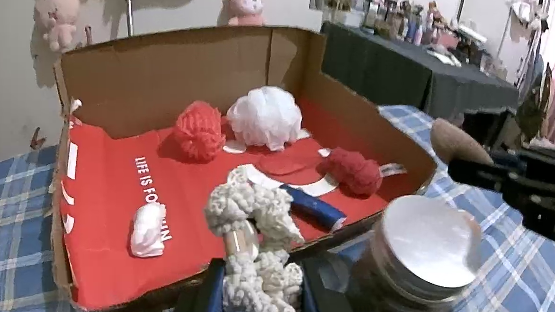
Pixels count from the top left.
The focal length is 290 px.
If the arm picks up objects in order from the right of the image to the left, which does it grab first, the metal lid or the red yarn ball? the metal lid
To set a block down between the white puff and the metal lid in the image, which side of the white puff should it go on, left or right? right
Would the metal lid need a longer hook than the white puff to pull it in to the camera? no
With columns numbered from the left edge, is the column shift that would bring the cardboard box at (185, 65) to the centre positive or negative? positive
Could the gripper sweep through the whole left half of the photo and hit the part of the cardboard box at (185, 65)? yes
